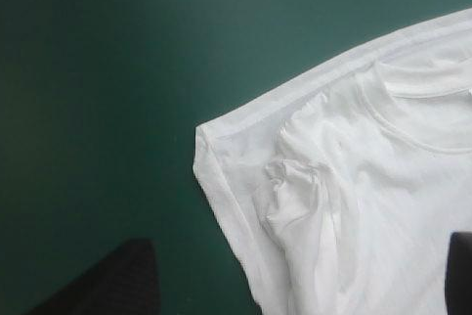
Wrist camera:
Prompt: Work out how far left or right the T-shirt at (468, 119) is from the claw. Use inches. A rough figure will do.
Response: Right by 6 inches

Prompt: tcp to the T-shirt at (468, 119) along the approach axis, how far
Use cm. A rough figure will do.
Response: 29 centimetres

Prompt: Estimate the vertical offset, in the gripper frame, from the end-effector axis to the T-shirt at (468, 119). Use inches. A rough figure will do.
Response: Down by 2 inches

